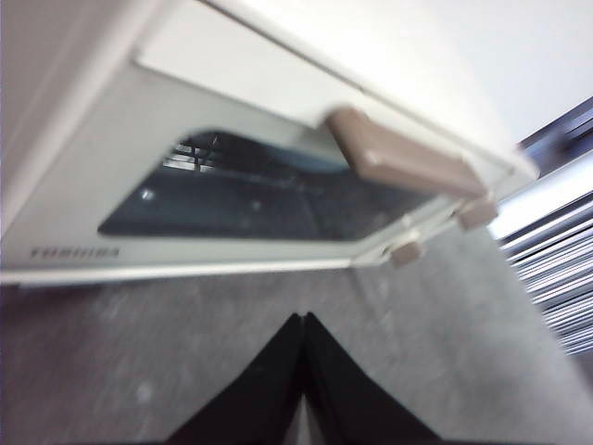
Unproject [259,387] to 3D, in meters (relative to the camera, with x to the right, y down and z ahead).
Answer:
(-0.008, 0.032, 0.082)

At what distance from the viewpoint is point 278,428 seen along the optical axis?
8.3cm

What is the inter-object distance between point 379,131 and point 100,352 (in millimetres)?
198

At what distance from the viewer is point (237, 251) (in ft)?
0.926

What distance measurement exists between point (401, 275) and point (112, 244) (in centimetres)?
41.8

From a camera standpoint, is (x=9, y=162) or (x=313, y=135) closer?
(x=9, y=162)

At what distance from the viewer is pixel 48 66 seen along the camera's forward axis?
0.119 meters

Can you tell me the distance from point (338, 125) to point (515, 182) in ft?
0.791

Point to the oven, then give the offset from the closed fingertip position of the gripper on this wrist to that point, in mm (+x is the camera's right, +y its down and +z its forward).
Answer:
(231, 92), offset (-24, -71, 9)

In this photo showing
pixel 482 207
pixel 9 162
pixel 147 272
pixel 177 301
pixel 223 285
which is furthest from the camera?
pixel 482 207

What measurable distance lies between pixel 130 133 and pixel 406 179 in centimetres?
10.7

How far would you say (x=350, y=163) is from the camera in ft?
0.504

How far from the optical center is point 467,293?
2.244ft

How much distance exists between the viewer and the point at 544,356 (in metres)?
0.790

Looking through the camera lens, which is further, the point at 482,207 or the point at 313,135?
the point at 482,207

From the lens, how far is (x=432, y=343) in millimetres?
518

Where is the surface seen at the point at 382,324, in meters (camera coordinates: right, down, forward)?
(0.086, 0.112, 0.462)

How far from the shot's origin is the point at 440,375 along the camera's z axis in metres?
0.493
